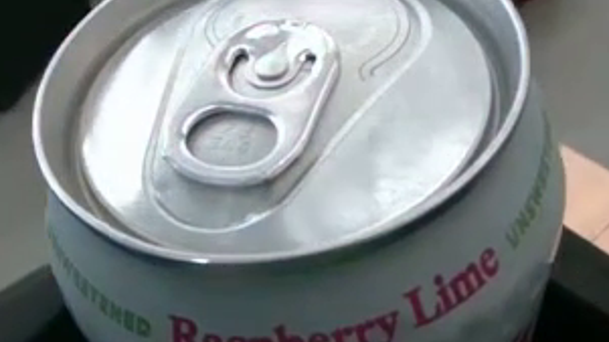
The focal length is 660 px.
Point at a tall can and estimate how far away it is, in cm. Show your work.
Location: (300, 154)
Endpoints: (49, 236), (557, 236)
Size in the image = 557 - 49 = 508 px
True size: about 6.0 cm
Distance = focal length * true size / size in the image = 660 * 6.0 / 508 = 7.8 cm
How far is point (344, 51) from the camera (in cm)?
8.2
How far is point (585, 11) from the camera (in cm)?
188.8
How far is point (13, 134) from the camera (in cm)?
211.9
